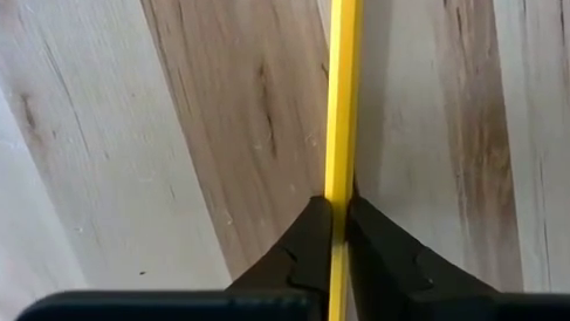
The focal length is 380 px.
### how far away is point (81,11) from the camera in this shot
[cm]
9.9 cm.

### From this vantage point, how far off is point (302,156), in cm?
10.6 cm.

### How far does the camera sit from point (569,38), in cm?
9.3 cm.

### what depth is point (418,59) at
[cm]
9.7 cm.

